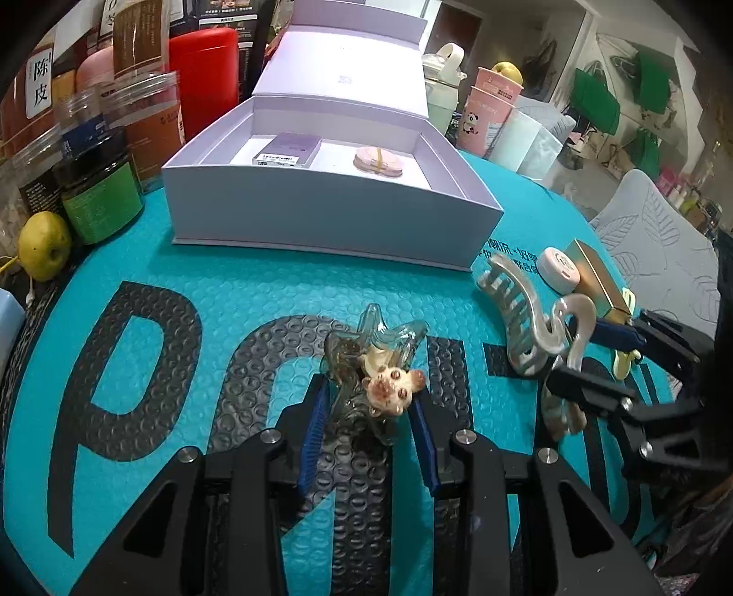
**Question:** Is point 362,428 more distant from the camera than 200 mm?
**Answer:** Nope

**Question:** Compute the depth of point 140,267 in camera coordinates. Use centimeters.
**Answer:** That's 14.1 cm.

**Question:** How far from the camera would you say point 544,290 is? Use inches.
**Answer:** I'd say 8.7 in.

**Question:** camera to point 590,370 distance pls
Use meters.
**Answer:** 0.176 m, roughly.

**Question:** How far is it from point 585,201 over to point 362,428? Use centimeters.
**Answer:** Estimated: 234.3 cm.

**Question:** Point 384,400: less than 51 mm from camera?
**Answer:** Nope

